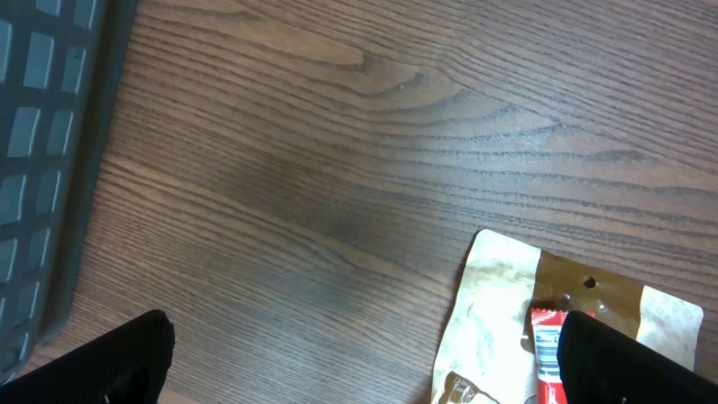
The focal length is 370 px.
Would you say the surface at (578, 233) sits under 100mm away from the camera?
No
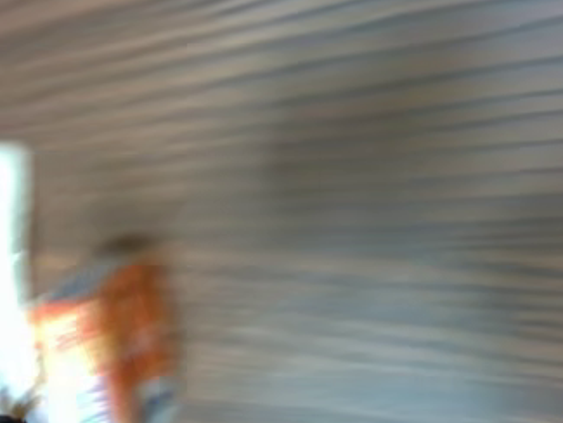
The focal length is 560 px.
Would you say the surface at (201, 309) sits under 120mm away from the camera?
No
